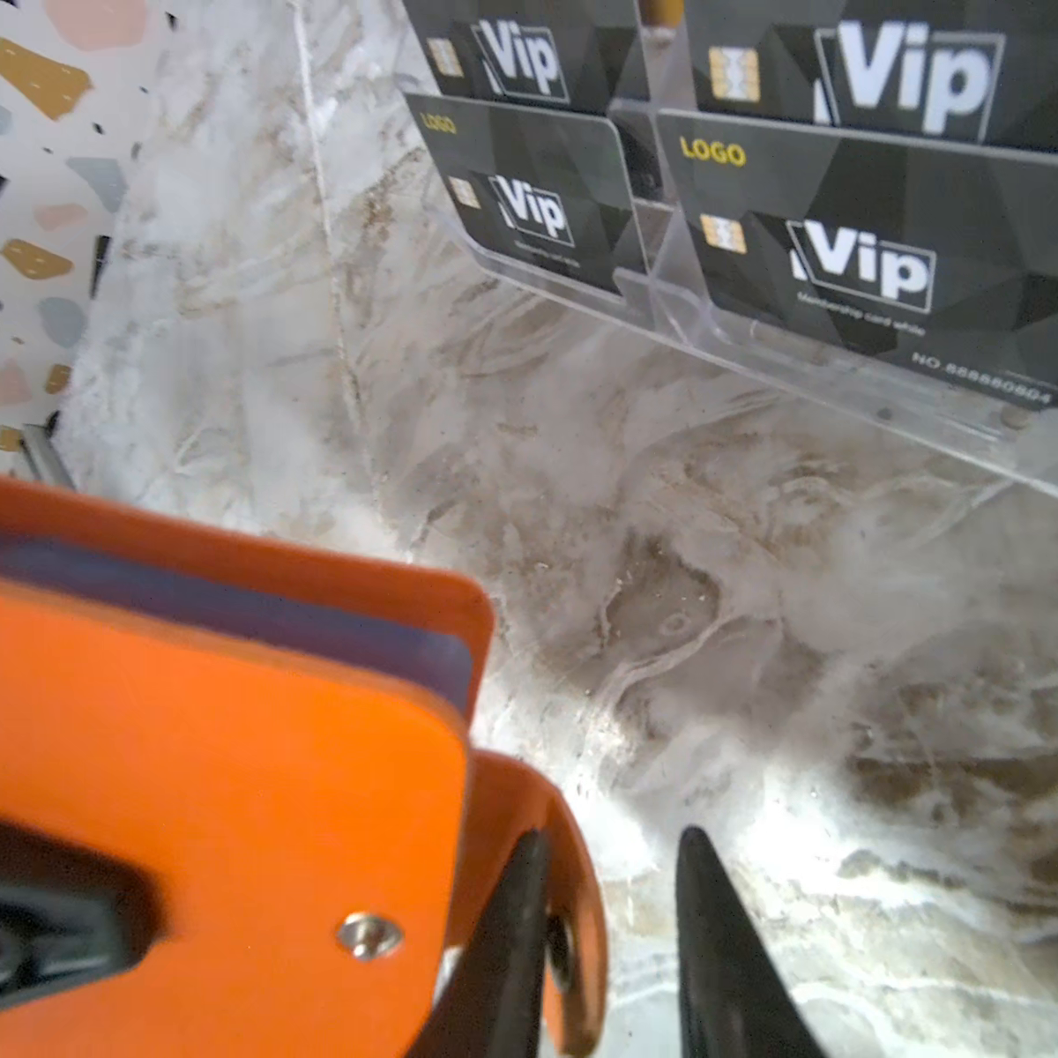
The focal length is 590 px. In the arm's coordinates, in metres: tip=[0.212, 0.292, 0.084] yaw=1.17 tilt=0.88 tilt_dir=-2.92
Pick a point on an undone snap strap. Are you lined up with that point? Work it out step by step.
Undone snap strap: at (570, 880)
Going straight down, the gripper lands at: (757, 790)
Error right in the picture ≈ -0.009 m
Error up in the picture ≈ -0.005 m
Picture right, in the arm's axes = (cos(yaw), sin(yaw)) = (cos(1.17), sin(1.17)) = (0.390, 0.921)
Picture up, in the arm's axes = (-sin(yaw), cos(yaw)) = (-0.921, 0.390)
Move = error right · picture right + error up · picture up = -0.009 · (0.390, 0.921) + (-0.005) · (-0.921, 0.390) = (0.001, -0.010) m
New position = tip + move = (0.212, 0.292) + (0.001, -0.010) = (0.213, 0.282) m
Distance to move = √(0.001² + (-0.010)²) = 0.010 m
Lined up (within 0.02 m)? 0.010 < 0.02, so yes
